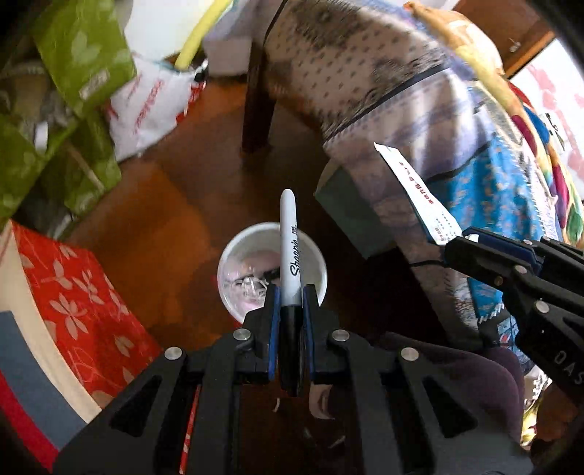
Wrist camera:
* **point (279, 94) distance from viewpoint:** 30.7 cm.
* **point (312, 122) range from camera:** 28.8 cm.
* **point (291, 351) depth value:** 10.0 cm.
